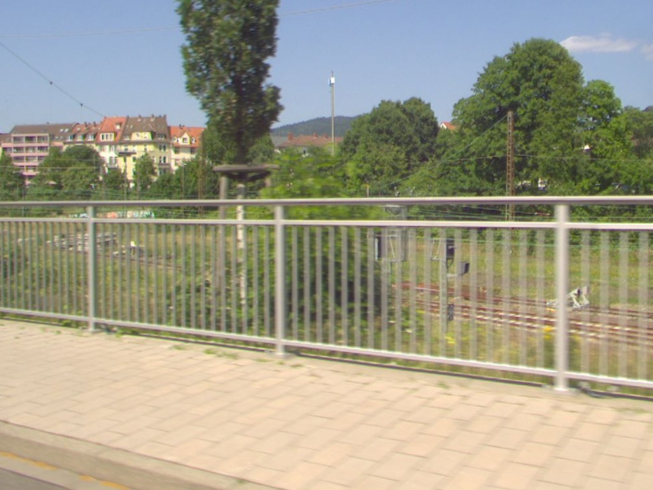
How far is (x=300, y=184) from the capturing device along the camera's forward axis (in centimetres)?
727

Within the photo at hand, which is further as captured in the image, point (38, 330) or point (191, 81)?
point (191, 81)

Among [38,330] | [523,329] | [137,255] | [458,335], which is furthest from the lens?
[523,329]

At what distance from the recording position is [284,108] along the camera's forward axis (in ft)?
26.7

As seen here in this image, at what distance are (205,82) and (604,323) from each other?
3742cm

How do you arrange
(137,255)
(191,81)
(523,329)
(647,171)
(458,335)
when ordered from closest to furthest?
(137,255), (191,81), (458,335), (523,329), (647,171)

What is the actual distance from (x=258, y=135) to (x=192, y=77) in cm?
100

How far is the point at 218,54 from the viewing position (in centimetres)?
765

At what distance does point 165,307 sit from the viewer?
269 inches

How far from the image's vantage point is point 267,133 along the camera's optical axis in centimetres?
803

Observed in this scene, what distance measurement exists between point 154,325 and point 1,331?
151 cm

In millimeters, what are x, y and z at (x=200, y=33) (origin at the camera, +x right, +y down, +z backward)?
(-1404, -2298, -7791)

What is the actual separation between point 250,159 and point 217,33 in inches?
59.5

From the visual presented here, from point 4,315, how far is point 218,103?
3886 millimetres

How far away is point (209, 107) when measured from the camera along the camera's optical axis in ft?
26.4

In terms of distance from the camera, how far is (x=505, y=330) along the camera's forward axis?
38.8 meters

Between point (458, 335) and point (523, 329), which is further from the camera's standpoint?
point (523, 329)

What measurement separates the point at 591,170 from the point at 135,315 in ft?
252

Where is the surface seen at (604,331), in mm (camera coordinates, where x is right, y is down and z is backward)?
(16066, 4784, -38647)

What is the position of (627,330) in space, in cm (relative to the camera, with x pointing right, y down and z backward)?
(1750, 474, -3872)

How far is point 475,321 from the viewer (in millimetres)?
41395

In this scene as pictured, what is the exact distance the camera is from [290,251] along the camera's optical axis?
266 inches

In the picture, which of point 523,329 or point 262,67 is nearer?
point 262,67
